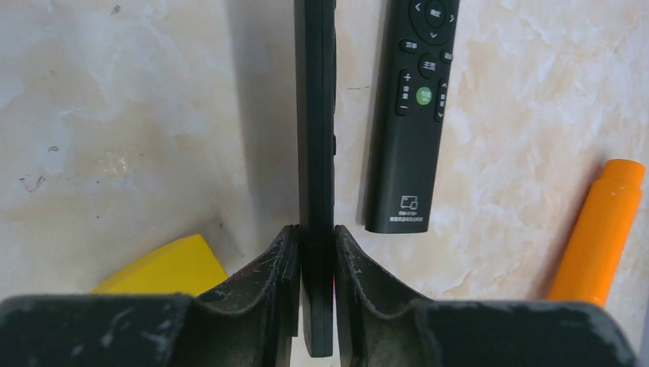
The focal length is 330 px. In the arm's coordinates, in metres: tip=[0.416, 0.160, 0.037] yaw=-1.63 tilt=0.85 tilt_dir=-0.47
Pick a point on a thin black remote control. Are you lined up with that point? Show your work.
Thin black remote control: pixel (314, 115)
Spot straight below the gripper: (302, 223)
Gap right in the picture ≈ -0.016 m, ignoring height (the point only appears right of the landing spot because of the viewpoint)
Gap up in the picture ≈ 0.047 m
Picture right, in the arm's axes = (cos(yaw), sin(yaw)) = (cos(-1.63), sin(-1.63)) = (-0.059, -0.998)
Picture up, in the arm's axes = (-sin(yaw), cos(yaw)) = (0.998, -0.059)
Move = gap right × picture right + gap up × picture up = -0.016 × (-0.059, -0.998) + 0.047 × (0.998, -0.059) = (0.048, 0.013) m
Target = tip + move = (0.416, 0.160) + (0.048, 0.013) = (0.464, 0.173) m
Length of the move = √(0.048² + 0.013²) = 0.050 m
Lined up (within 0.02 m)? 0.050 ≥ 0.02, so no
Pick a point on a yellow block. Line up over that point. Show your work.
Yellow block: pixel (164, 267)
Spot straight below the gripper: (302, 223)
Gap right in the picture ≈ -0.062 m
Gap up in the picture ≈ -0.009 m
Picture right, in the arm's axes = (cos(yaw), sin(yaw)) = (cos(-1.63), sin(-1.63)) = (-0.059, -0.998)
Picture up, in the arm's axes = (-sin(yaw), cos(yaw)) = (0.998, -0.059)
Move = gap right × picture right + gap up × picture up = -0.062 × (-0.059, -0.998) + (-0.009) × (0.998, -0.059) = (-0.005, 0.062) m
Target = tip + move = (0.416, 0.160) + (-0.005, 0.062) = (0.411, 0.222) m
Length of the move = √((-0.005)² + 0.062²) = 0.062 m
Already lined up (within 0.02 m)? 0.062 ≥ 0.02, so no
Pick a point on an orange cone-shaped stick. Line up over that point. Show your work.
Orange cone-shaped stick: pixel (601, 229)
Spot straight below the gripper: (302, 223)
Gap right in the picture ≈ 0.238 m
Gap up in the picture ≈ -0.023 m
Picture right, in the arm's axes = (cos(yaw), sin(yaw)) = (cos(-1.63), sin(-1.63)) = (-0.059, -0.998)
Picture up, in the arm's axes = (-sin(yaw), cos(yaw)) = (0.998, -0.059)
Move = gap right × picture right + gap up × picture up = 0.238 × (-0.059, -0.998) + (-0.023) × (0.998, -0.059) = (-0.037, -0.236) m
Target = tip + move = (0.416, 0.160) + (-0.037, -0.236) = (0.379, -0.076) m
Length of the move = √((-0.037)² + (-0.236)²) = 0.239 m
Already lined up (within 0.02 m)? 0.239 ≥ 0.02, so no
